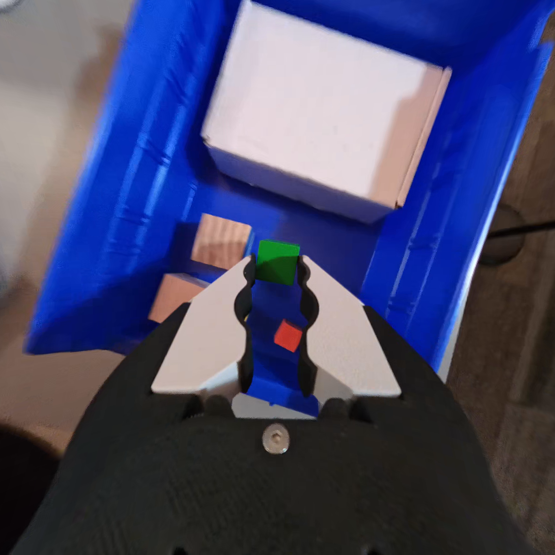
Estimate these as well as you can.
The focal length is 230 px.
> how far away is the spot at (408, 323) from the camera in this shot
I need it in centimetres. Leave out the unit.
15.1
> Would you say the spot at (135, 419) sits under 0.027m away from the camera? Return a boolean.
false
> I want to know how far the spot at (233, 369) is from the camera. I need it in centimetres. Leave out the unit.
6.9
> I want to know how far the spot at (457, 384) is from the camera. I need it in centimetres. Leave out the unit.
96.7
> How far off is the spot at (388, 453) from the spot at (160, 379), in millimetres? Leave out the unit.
59
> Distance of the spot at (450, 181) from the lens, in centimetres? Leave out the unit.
15.6
